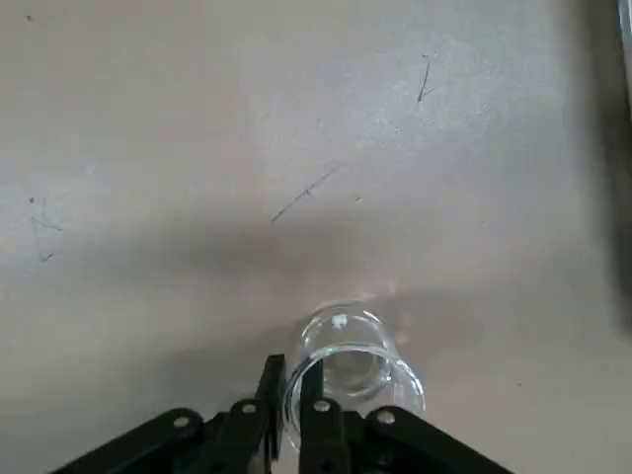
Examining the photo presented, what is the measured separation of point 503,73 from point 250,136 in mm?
118

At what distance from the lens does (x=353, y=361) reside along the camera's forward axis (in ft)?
0.628

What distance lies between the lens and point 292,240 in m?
0.184

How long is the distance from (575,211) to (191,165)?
0.598 feet

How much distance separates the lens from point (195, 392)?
19.6 cm

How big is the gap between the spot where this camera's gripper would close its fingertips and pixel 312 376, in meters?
0.026

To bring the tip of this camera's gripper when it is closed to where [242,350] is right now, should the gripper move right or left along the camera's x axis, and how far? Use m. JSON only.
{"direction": "left", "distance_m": 0.029}

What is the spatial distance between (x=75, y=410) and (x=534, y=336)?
0.239m

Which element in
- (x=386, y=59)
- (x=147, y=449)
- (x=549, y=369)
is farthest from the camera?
(x=549, y=369)

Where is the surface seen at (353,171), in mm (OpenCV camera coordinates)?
(17, -31, 178)

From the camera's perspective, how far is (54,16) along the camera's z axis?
170 mm

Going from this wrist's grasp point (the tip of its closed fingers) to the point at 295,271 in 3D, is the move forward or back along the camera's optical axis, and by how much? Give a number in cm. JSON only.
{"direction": "forward", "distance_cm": 3.0}

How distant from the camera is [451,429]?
0.197 meters

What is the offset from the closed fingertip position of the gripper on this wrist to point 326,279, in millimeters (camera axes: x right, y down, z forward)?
(13, -35, 31)

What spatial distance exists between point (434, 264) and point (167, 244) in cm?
12.9

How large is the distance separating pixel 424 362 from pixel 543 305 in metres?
0.065

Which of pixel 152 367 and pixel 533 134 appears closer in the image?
pixel 533 134

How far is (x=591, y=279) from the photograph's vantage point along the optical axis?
18.4 centimetres

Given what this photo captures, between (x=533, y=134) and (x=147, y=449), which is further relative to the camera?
(x=533, y=134)

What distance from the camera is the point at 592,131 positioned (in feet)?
0.568

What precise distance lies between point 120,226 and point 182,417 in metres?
0.113

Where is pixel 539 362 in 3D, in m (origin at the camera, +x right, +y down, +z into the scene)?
(0.112, 0.063, 0.191)

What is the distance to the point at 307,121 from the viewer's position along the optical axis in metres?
0.175

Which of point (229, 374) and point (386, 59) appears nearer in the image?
point (386, 59)

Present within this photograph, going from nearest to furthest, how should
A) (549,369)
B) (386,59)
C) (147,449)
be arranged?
1. (147,449)
2. (386,59)
3. (549,369)

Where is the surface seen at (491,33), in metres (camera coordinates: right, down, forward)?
(0.077, -0.091, 0.168)

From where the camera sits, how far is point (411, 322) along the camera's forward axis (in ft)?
0.619
